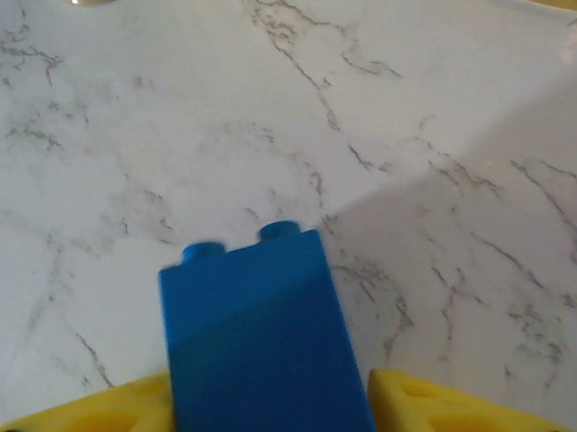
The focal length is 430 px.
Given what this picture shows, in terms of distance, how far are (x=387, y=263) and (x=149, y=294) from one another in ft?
0.205

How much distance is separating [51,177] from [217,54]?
0.065 m

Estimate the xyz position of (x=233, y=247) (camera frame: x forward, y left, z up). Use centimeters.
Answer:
(11.3, 1.5, -0.8)

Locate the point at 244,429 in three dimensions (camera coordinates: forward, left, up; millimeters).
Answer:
(68, 7, -35)

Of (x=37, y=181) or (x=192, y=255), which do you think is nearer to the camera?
(x=192, y=255)

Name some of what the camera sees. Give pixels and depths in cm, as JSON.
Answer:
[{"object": "blue brick", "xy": [261, 342], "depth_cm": 7.3}]

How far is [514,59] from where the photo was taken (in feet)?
0.405

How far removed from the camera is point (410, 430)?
2.52 inches

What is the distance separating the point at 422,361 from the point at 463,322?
0.044 feet

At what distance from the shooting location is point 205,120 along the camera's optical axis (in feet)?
0.427

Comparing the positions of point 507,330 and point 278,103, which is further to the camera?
point 278,103

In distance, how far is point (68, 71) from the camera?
5.74 inches

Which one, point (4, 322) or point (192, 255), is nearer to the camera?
point (192, 255)

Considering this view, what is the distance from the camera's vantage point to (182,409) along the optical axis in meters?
0.070

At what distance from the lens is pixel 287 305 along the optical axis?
0.075 m

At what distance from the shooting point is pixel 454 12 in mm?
133

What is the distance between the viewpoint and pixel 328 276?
0.254 ft

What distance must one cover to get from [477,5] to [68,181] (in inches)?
5.39
